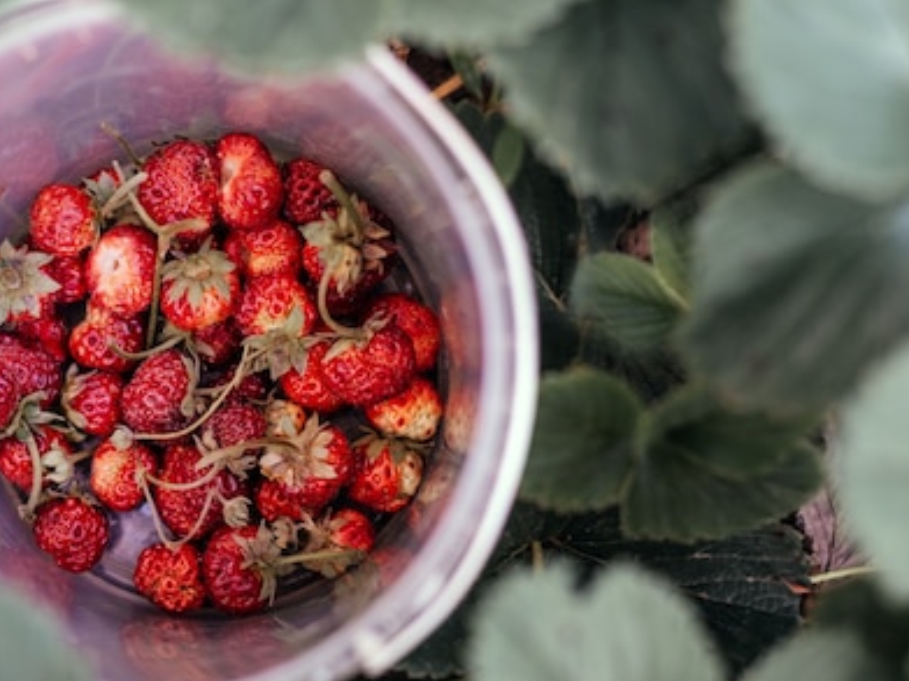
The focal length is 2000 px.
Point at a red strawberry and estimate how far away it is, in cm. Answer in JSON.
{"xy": [182, 189], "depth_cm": 48.0}
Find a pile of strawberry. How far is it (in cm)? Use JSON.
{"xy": [205, 370], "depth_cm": 51.3}
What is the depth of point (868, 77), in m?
0.345
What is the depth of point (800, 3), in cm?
34.4
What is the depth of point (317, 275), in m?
0.487
